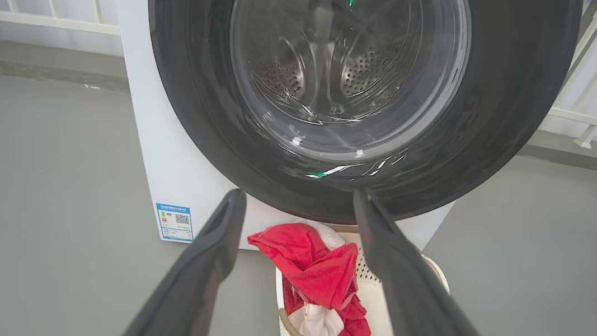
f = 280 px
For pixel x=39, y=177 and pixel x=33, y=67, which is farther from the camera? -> pixel x=33, y=67
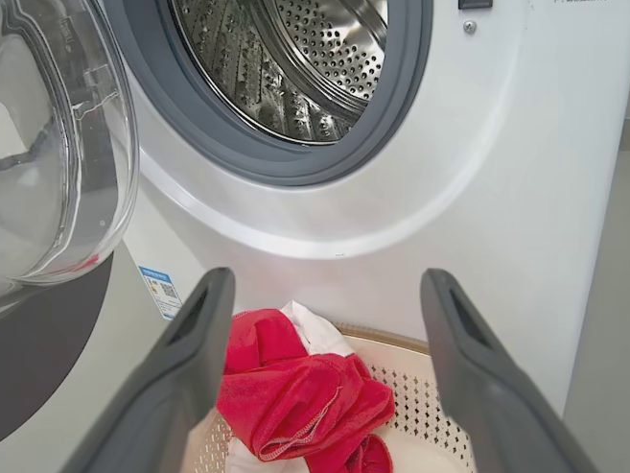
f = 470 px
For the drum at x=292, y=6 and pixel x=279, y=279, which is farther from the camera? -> drum at x=292, y=6
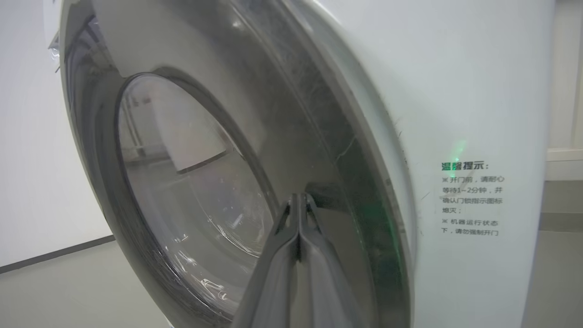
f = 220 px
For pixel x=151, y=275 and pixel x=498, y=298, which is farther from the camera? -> pixel x=151, y=275
